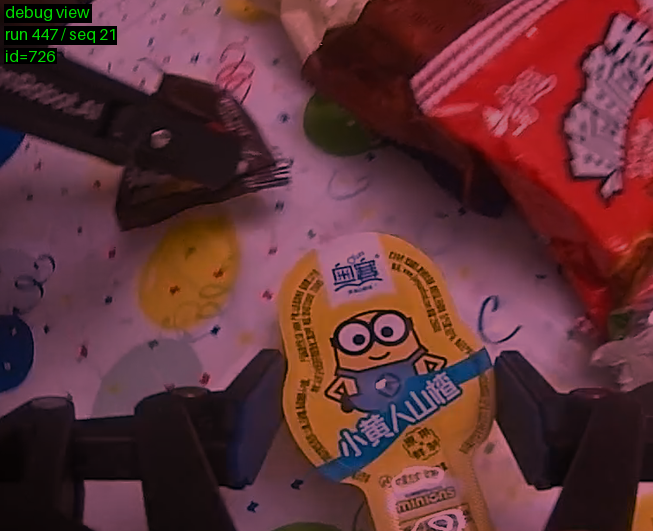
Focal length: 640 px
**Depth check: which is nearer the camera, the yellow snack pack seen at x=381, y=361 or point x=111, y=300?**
the yellow snack pack seen at x=381, y=361

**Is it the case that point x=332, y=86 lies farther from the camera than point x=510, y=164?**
yes

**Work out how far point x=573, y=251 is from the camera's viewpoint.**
approximately 18.9 cm

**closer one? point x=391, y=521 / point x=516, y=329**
point x=391, y=521

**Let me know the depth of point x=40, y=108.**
approximately 12.2 cm

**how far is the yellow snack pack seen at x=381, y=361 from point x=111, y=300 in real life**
approximately 12.7 cm

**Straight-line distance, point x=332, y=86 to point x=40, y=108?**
approximately 12.2 cm

